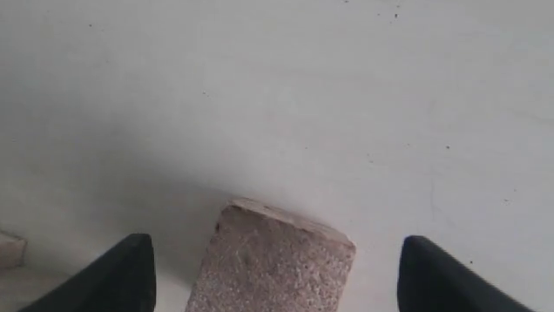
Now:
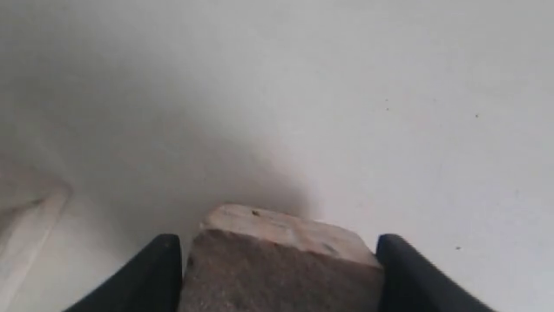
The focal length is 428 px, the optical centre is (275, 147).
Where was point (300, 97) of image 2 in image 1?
[300, 165]
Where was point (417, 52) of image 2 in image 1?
[384, 111]
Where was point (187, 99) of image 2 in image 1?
[214, 187]
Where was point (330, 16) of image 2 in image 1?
[309, 100]
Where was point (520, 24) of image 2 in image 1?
[461, 70]
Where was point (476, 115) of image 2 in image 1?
[446, 149]
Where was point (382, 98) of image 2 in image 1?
[365, 152]
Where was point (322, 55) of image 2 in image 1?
[310, 130]
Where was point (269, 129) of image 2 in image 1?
[281, 196]
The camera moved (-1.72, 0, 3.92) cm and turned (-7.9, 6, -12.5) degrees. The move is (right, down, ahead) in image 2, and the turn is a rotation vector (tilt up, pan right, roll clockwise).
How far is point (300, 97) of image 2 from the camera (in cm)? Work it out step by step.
In image 1: (300, 165)
Lens distortion: small
With the camera's turn undone = (300, 165) rotated by (7.9, -6, 12.5) degrees = (257, 106)
Shift in x = 257 − 300 = -43 px
Pixels from centre = 257 − 275 = -18 px
Depth = (focal length × move right − pixels from centre × move ahead) ÷ shift = (428 × (-1.72) − (-18) × 3.92) ÷ (-43) = (-736.16 − (-70.56)) ÷ (-43) = -665.6 ÷ (-43) = 15.5 cm
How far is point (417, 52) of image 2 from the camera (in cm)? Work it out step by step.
In image 1: (384, 111)
Lens distortion: small
With the camera's turn undone = (384, 111) rotated by (7.9, -6, 12.5) degrees = (351, 72)
Shift in x = 351 − 417 = -66 px
Pixels from centre = 351 − 275 = 76 px
Depth = (focal length × move right − pixels from centre × move ahead) ÷ shift = (428 × (-1.72) − 76 × 3.92) ÷ (-66) = (-736.16 − 297.92) ÷ (-66) = -1034.08 ÷ (-66) = 15.7 cm
